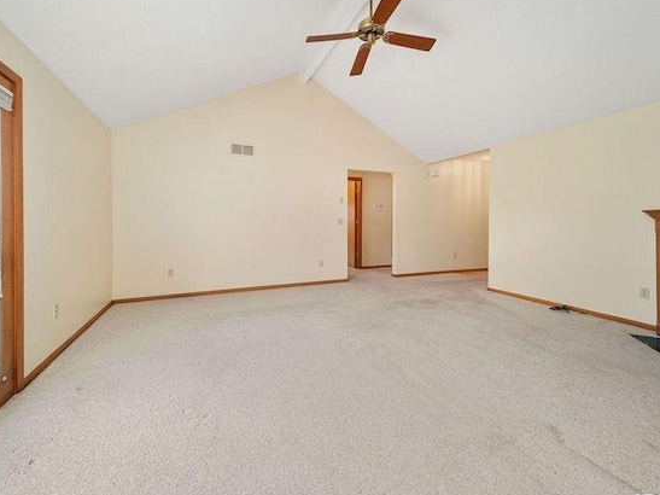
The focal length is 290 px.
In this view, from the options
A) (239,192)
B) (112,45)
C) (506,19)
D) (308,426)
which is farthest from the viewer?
(239,192)

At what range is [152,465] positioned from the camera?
126 centimetres

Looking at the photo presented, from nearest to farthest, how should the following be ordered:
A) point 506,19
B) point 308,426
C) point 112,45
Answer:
point 308,426, point 112,45, point 506,19

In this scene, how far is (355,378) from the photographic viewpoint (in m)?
1.99

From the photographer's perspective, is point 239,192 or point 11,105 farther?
point 239,192

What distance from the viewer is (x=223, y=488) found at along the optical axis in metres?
1.16

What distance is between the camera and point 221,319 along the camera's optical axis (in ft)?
10.4

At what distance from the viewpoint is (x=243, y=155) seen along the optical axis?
13.8 ft

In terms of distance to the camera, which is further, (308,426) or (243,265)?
(243,265)

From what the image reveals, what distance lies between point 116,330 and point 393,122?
15.8 feet

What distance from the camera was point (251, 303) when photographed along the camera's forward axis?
3.76 m

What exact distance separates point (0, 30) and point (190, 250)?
2.80 metres

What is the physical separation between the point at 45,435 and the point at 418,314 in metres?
3.11

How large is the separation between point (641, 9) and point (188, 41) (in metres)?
3.53

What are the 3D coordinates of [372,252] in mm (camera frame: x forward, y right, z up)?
(6832, 990, -97)

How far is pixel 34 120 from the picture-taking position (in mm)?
1864

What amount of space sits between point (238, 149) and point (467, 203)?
473 cm

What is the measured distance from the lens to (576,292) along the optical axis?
3553 mm

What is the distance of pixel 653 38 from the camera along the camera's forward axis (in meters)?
2.20

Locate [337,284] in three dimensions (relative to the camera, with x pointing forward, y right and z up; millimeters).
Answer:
(4920, 114, -604)

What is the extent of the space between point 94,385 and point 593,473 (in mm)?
2673

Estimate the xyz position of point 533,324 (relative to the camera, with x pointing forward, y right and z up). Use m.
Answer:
(3.09, 2.13, -0.79)

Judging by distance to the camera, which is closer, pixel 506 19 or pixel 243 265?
pixel 506 19
